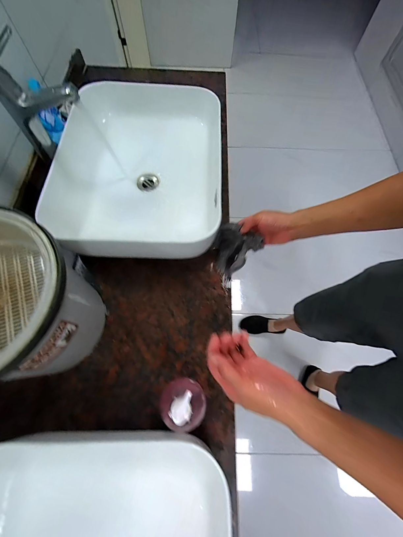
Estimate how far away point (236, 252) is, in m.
0.51
